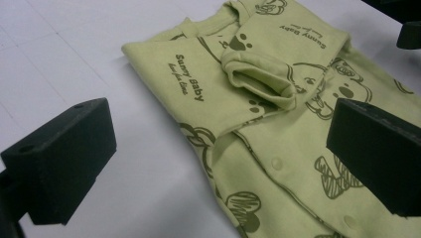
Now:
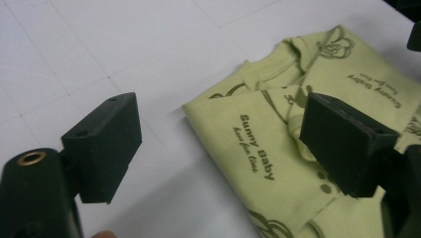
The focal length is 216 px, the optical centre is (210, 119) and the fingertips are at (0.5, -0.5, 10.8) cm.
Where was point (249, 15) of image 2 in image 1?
out of view
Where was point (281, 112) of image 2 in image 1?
[215, 54]
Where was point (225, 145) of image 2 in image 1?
[158, 73]
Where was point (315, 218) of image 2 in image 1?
[240, 129]
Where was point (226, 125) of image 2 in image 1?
[161, 61]
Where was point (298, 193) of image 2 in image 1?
[225, 110]
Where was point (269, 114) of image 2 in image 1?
[204, 55]
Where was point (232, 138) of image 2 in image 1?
[166, 69]
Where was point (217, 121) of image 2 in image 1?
[153, 57]
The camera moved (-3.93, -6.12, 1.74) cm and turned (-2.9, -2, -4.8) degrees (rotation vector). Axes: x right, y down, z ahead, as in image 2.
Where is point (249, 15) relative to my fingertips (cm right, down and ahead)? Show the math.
Same point in image 1: out of view, so can't triangulate
Depth ≈ 24.2 cm
Right of the camera = (x - centre x) × depth / focal length = (249 - 210) × 24.2 / 216 = 4.4 cm
Down from the camera = (y - centre y) × depth / focal length = (15 - 119) × 24.2 / 216 = -11.7 cm
Offset = (right, down, depth) - fingertips = (4.4, -11.7, 24.2) - (0.5, -0.5, 10.8) = (3.9, -11.2, 13.4) cm
Would closing now pinch that exact spot? no
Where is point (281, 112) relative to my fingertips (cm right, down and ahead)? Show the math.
Same point in image 1: (215, 54)
Lens distortion: small
Corrected for the turn = (215, 54) rotated by (2.9, 2, 4.8) degrees = (229, 43)
Shift in y = 43 - 112 = -69 px
Pixels from centre = 43 - 119 = -76 px
Depth = (focal length × move down - pixels from centre × move ahead) / shift = (216 × (-6.12) - (-76) × 1.74) / (-69) = (-1321.92 - (-132.24)) / (-69) = -1189.68 / (-69) = 17.2 cm
Right of the camera = (x - centre x) × depth / focal length = (281 - 210) × 17.2 / 216 = 5.7 cm
Down from the camera = (y - centre y) × depth / focal length = (112 - 119) × 17.2 / 216 = -0.6 cm
Offset = (right, down, depth) - fingertips = (5.7, -0.6, 17.2) - (0.5, -0.5, 10.8) = (5.2, -0.1, 6.4) cm
Would closing now pinch that exact spot? no
